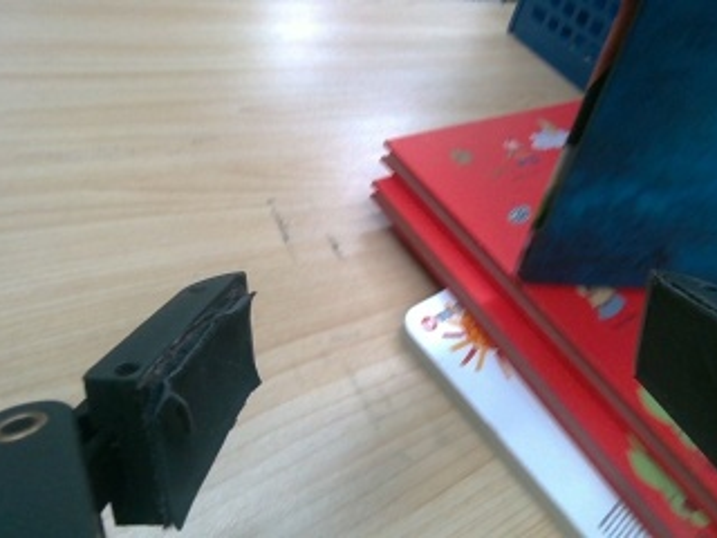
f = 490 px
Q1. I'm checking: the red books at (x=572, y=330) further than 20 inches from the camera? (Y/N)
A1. N

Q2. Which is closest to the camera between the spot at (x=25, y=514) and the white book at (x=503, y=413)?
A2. It's the spot at (x=25, y=514).

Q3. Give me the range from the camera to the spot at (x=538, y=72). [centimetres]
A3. It's 42.8 centimetres away.

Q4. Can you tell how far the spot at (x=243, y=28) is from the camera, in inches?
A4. Roughly 14.4 inches from the viewpoint.

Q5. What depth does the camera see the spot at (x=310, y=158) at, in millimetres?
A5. Somewhere near 277 millimetres.

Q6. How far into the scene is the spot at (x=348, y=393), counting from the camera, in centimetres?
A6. 18.5 centimetres from the camera.

